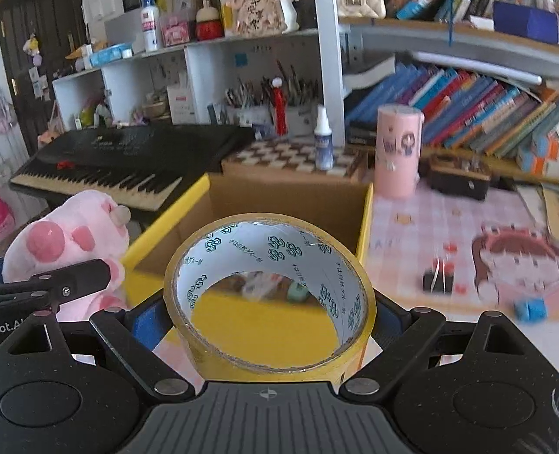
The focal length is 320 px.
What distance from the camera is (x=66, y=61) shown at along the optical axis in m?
1.247

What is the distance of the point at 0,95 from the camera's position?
4.964 ft

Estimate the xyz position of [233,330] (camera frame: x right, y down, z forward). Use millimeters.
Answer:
(-41, 95, 285)

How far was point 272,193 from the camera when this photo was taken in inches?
17.24

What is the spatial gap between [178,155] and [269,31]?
35.9 cm

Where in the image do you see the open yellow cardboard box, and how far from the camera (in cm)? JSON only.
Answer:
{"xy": [291, 199], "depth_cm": 43.3}

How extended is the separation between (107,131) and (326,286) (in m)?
1.081

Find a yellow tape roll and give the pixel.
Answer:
(269, 296)

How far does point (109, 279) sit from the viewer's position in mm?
163

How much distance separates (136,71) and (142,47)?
17.2cm

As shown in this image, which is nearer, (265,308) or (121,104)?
(265,308)

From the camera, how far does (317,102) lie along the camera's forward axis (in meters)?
0.863

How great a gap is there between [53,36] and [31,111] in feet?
2.281

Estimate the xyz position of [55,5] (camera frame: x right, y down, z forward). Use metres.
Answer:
(-1.161, -1.148, 1.088)

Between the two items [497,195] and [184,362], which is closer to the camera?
[184,362]

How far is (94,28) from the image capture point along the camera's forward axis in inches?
42.63

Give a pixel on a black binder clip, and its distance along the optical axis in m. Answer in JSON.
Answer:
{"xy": [439, 278], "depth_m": 0.397}

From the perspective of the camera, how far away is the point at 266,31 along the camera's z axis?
592mm

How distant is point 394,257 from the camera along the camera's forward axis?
17.63 inches

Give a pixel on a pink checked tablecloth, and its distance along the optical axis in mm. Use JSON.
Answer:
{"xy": [443, 221], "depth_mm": 506}

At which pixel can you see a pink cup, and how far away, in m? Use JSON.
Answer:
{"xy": [400, 152], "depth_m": 0.527}

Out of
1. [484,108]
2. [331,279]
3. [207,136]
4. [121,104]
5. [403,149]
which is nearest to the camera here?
[331,279]

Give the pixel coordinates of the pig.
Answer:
(69, 239)
